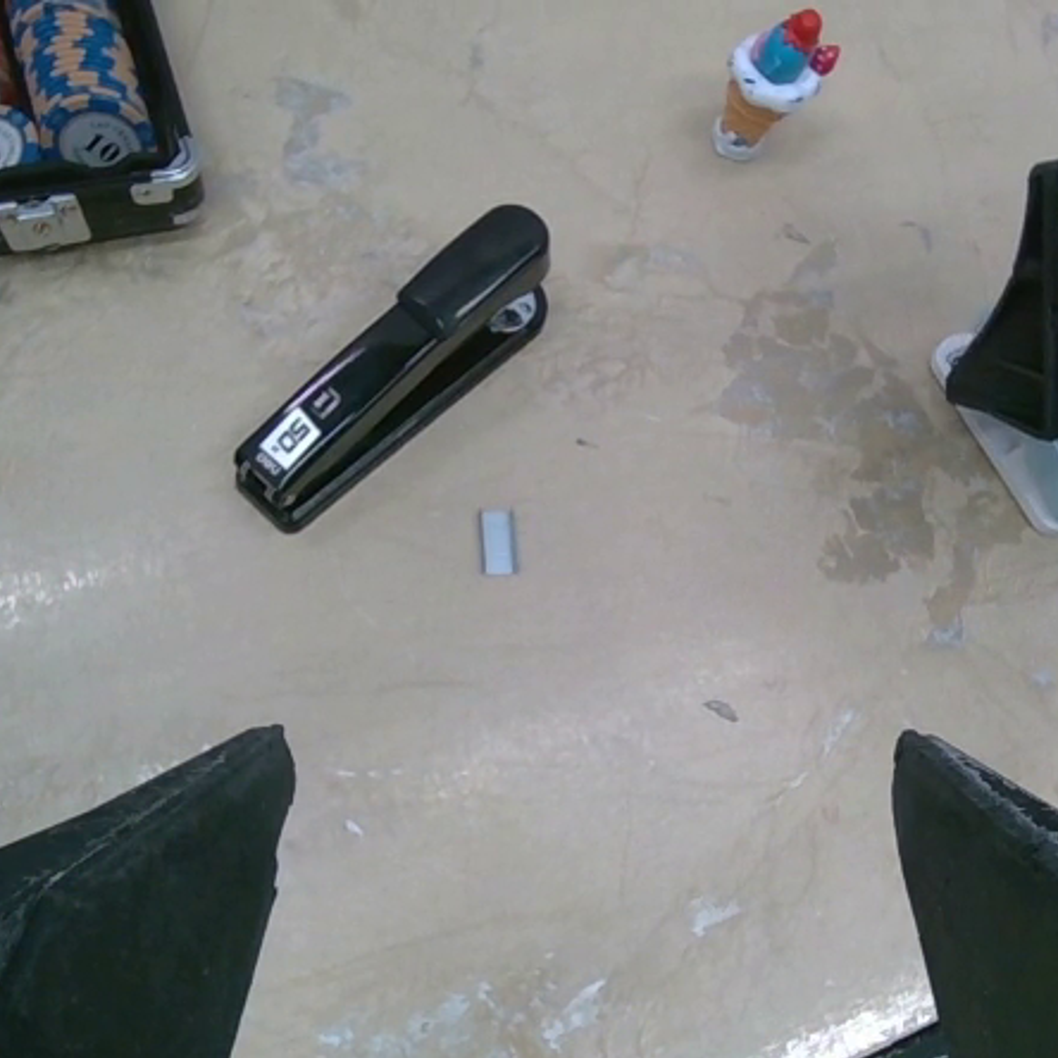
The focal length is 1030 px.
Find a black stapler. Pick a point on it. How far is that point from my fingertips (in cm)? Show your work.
Where the fingertips would meet: pixel (591, 749), depth ≈ 14.8 cm
Black stapler: pixel (465, 315), depth ≈ 37.7 cm
Ahead = object depth - fingertip depth = 37.7 - 14.8 = 22.9 cm
Right of the fingertips ≈ -5.9 cm
Down from the fingertips ≈ -12.2 cm
Total distance = √(ahead² + right² + down²) = √(22.9² + (-5.9)² + (-12.2)²) = 26.6 cm
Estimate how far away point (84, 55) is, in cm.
37.9
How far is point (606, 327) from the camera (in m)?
0.453
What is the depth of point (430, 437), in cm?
41.7
